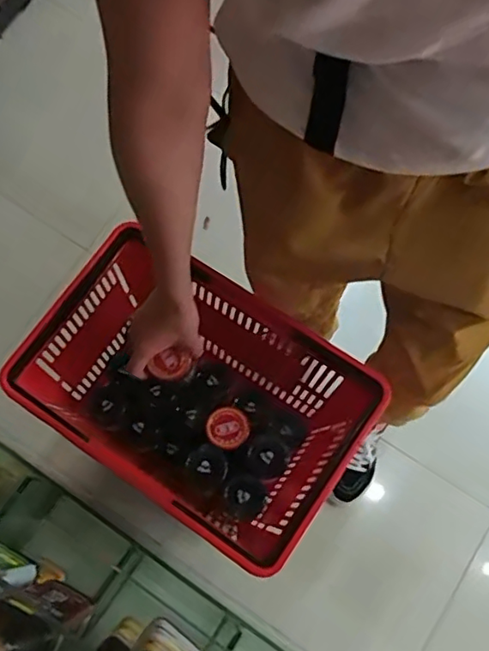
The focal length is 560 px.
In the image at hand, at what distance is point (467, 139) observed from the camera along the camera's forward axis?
20.00 inches

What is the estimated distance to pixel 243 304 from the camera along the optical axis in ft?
2.888

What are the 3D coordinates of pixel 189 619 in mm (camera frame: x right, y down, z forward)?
(-110, 588, 1058)

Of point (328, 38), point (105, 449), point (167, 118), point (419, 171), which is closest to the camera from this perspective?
point (328, 38)

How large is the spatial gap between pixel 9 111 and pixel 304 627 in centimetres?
187.7

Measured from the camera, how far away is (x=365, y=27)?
34.4 centimetres

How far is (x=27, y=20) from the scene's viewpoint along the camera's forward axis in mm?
1874

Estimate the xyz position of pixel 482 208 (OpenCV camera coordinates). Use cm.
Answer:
(24.1, -11.6, 62.0)

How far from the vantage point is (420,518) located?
145.2cm

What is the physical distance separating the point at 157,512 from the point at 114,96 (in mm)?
1090

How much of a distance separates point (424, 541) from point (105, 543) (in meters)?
0.808

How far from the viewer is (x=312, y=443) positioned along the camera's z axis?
92.0 cm

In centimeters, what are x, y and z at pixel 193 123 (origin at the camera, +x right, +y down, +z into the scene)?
(-4.5, -16.8, 48.9)

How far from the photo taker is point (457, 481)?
1.488 meters

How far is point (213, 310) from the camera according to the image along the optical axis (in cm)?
91.8

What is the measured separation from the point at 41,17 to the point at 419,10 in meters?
1.968

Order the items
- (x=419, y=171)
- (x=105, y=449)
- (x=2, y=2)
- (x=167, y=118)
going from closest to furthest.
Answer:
1. (x=167, y=118)
2. (x=419, y=171)
3. (x=105, y=449)
4. (x=2, y=2)

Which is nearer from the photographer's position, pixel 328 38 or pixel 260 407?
pixel 328 38

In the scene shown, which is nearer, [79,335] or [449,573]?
[79,335]

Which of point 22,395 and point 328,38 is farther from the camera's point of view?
point 22,395

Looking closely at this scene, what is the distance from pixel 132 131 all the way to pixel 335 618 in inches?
49.46

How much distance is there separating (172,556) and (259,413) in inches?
22.38

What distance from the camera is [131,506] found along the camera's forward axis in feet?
4.287
